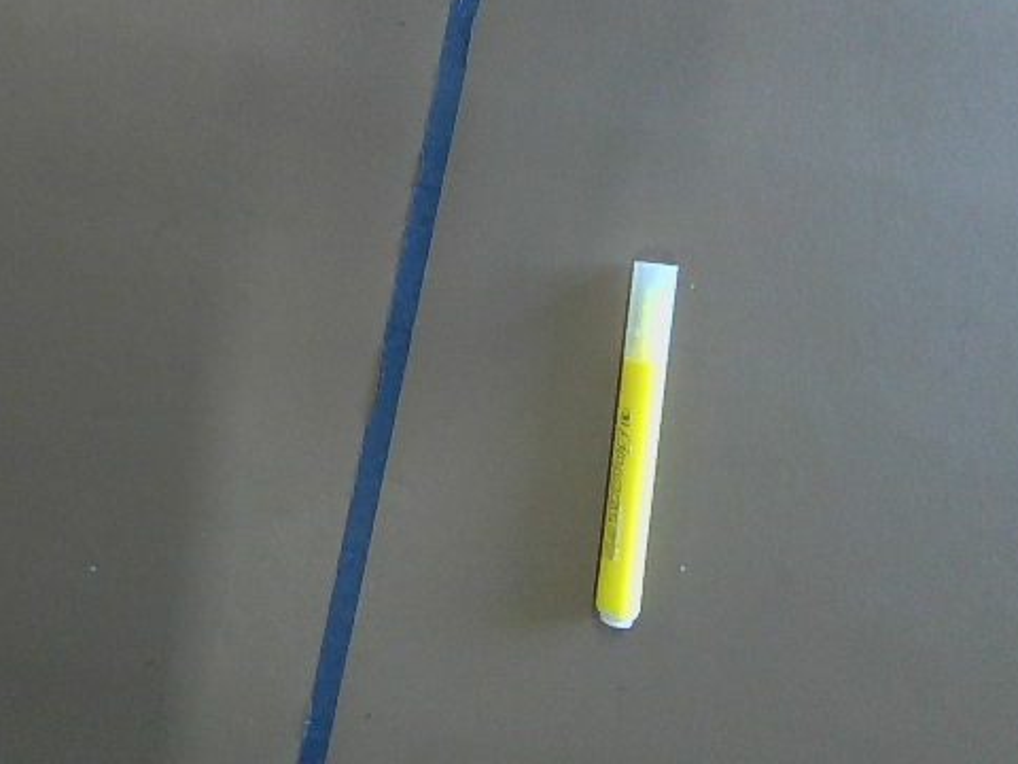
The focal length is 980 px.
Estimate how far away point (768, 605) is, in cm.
36.5
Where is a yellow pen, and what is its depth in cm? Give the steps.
Position in the image: (633, 446)
Edge pixels: (614, 627), (655, 264)
Size in pixels = sqrt((655 - 614)**2 + (627 - 264)**2) = 365 px
Actual size ~ 13.3 cm
Depth = focal length * actual size / size in pixels = 980 * 13.3 / 365 = 35.7 cm
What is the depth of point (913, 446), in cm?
36.4
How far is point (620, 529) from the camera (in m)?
0.358
